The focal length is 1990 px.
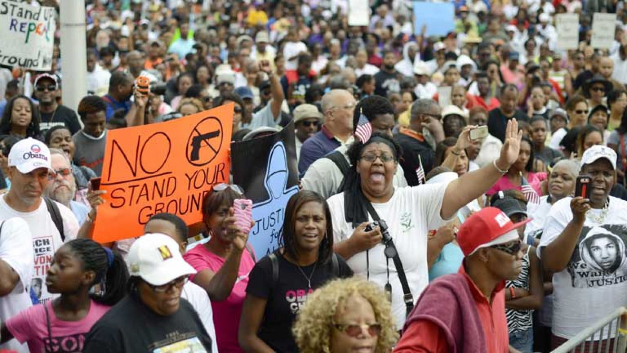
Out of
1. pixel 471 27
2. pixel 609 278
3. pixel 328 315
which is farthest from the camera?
pixel 471 27

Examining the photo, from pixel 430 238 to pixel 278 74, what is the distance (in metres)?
20.8

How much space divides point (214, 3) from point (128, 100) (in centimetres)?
3307

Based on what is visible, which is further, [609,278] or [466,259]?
[609,278]

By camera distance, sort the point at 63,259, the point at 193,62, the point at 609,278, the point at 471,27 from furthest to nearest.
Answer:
the point at 471,27 → the point at 193,62 → the point at 609,278 → the point at 63,259

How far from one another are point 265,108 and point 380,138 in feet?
29.7

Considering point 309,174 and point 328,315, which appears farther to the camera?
point 309,174

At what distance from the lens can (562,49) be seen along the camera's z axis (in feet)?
132

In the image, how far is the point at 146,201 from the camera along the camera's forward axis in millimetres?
11777

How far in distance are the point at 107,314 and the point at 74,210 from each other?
4.19 m

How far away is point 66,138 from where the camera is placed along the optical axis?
15.1 metres

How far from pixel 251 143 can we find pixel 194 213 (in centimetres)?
54

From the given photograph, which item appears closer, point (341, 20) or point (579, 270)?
point (579, 270)

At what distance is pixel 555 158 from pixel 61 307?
38.6ft

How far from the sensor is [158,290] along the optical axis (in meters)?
7.99

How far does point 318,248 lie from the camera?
1013cm

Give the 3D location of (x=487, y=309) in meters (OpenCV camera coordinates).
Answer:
(0.75, 0.57, 8.59)

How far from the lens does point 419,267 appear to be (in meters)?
10.9

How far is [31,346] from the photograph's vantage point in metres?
9.01

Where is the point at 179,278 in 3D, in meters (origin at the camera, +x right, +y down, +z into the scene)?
(-0.55, 0.42, 8.11)

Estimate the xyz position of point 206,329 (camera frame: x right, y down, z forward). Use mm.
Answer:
(-469, 671, 8734)

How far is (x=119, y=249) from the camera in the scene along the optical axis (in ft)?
39.1

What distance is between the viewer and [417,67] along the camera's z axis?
113 ft
